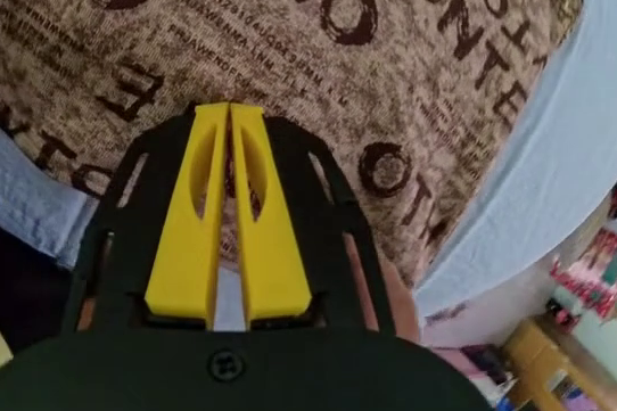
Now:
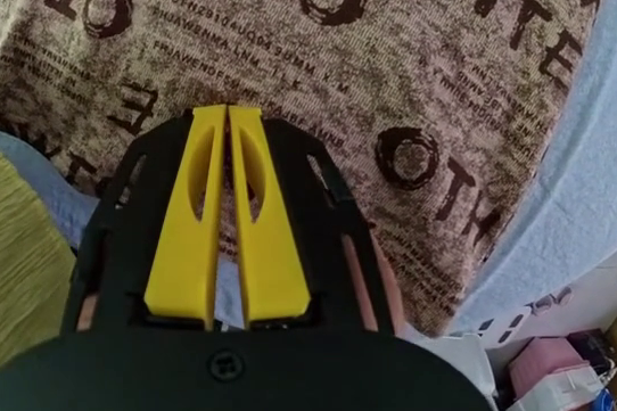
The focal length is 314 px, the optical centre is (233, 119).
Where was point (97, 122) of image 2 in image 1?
[81, 101]
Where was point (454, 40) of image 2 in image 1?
[435, 75]
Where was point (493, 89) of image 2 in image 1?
[456, 120]
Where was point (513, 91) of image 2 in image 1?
[470, 124]
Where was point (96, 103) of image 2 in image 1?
[84, 79]
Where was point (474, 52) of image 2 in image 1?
[447, 88]
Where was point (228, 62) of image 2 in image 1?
[243, 60]
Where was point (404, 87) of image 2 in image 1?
[394, 108]
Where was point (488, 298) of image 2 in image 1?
[426, 297]
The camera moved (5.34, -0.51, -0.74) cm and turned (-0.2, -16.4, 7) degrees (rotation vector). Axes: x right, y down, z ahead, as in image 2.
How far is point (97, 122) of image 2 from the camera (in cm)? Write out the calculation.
In image 1: (81, 101)
Lens distortion: too large to triangulate
Estimated depth: about 19.7 cm
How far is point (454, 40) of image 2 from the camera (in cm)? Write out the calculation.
In image 1: (435, 75)
Lens distortion: too large to triangulate
Estimated depth: about 14.6 cm
